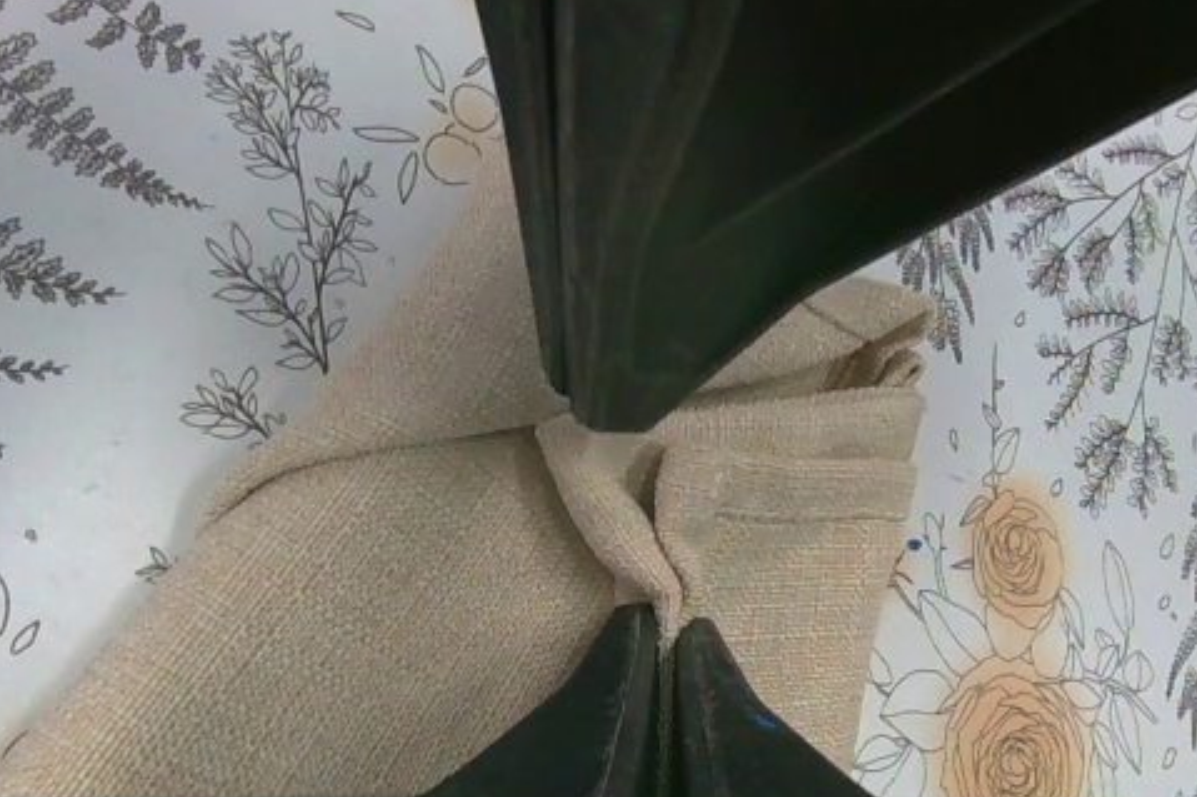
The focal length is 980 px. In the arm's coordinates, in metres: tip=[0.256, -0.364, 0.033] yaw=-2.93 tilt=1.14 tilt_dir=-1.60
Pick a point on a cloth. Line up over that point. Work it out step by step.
Cloth: at (421, 555)
Going straight down, the gripper lands at: (632, 640)
Offset right in the image ≈ -0.037 m
Offset up in the image ≈ 0.009 m
Image right, in the arm's axes = (cos(yaw), sin(yaw)) = (cos(-2.93), sin(-2.93)) = (-0.978, -0.210)
Image up, in the arm's axes = (-sin(yaw), cos(yaw)) = (0.210, -0.978)
Move = offset right × image right + offset up × image up = -0.037 × (-0.978, -0.210) + 0.009 × (0.210, -0.978) = (0.038, -0.001) m
Target = tip + move = (0.256, -0.364) + (0.038, -0.001) = (0.294, -0.365) m
Distance to move = √(0.038² + (-0.001)²) = 0.038 m
Lined up before the move (within 0.02 m)? 0.038 ≥ 0.02, so no
